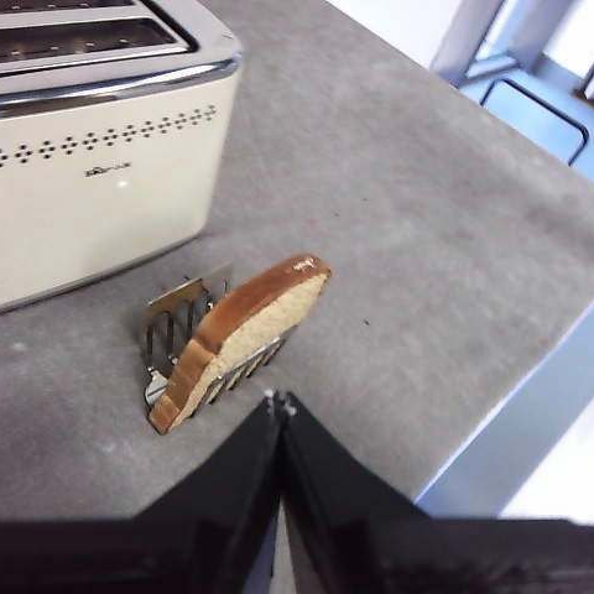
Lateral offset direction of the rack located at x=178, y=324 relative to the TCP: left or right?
left
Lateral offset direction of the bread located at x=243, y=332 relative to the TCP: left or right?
left
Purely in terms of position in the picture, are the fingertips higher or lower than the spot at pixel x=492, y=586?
higher
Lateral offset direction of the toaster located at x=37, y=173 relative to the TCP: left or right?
left
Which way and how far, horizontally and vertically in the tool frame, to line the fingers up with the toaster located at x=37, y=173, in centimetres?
left by 14.3 centimetres and up by 2.4 centimetres
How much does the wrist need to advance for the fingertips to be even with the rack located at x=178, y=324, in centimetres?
29.6 centimetres
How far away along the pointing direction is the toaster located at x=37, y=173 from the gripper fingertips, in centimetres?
22.2 centimetres
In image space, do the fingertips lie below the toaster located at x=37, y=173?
yes
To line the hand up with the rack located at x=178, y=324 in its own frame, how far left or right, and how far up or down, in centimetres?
left by 8.1 centimetres and down by 10.5 centimetres
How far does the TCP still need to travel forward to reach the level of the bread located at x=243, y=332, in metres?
0.178 metres
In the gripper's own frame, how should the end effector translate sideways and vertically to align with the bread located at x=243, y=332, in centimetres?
left by 2.1 centimetres and down by 5.9 centimetres
